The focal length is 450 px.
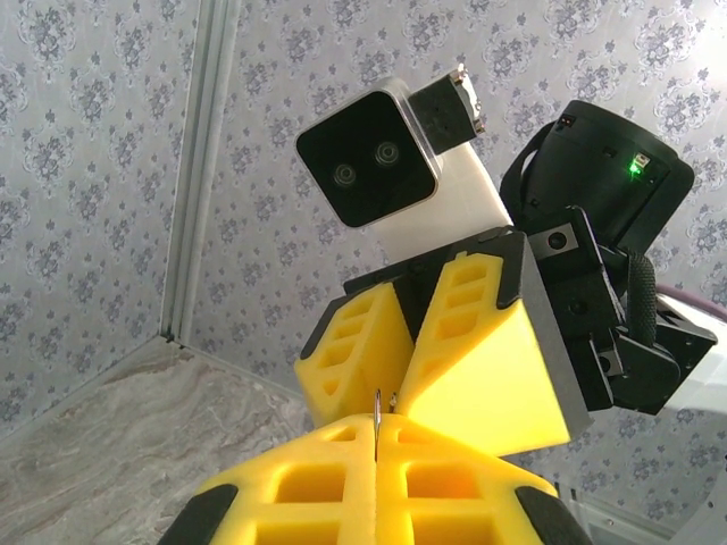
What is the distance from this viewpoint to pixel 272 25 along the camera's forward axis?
2.141 ft

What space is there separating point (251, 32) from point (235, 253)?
0.361 metres

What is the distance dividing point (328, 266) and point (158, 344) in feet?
1.166

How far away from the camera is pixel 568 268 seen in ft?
0.505

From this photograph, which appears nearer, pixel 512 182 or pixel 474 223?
pixel 474 223

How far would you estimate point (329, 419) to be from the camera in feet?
0.328

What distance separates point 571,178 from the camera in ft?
0.660

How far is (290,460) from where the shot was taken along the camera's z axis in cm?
7.1

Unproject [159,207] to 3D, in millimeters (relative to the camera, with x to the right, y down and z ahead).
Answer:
(-340, -107, 721)

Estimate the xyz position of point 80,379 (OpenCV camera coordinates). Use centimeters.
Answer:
(-44.8, 16.5, 68.4)

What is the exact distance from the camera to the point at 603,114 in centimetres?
19.4

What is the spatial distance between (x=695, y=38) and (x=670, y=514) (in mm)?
745

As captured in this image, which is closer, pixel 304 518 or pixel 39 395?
pixel 304 518

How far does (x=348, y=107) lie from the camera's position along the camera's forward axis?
0.496 feet

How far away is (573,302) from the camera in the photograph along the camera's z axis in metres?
0.151

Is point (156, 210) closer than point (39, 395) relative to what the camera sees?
No

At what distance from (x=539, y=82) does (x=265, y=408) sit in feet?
2.123

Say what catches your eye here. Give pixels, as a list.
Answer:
- keyring [376,416]
